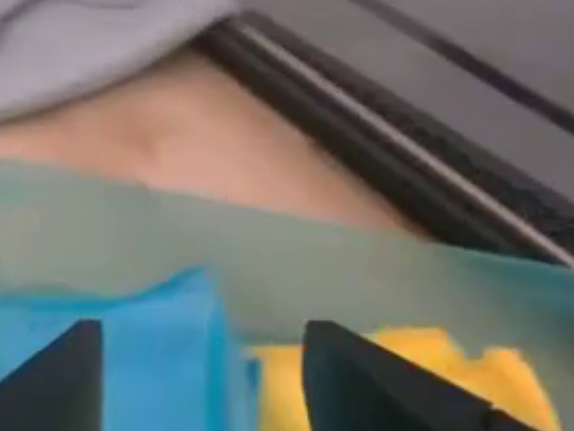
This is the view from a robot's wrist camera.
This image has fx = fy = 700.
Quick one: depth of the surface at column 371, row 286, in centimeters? 28.2 centimeters from the camera.
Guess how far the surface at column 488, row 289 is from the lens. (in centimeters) Roughly 27.7 centimeters from the viewpoint.
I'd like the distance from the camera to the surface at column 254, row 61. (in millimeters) Roughly 420 millimeters from the viewpoint.
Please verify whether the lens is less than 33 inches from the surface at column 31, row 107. yes
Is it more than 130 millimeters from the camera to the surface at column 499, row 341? yes
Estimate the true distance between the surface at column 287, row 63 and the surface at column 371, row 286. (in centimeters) Estimated: 18.3 centimeters.
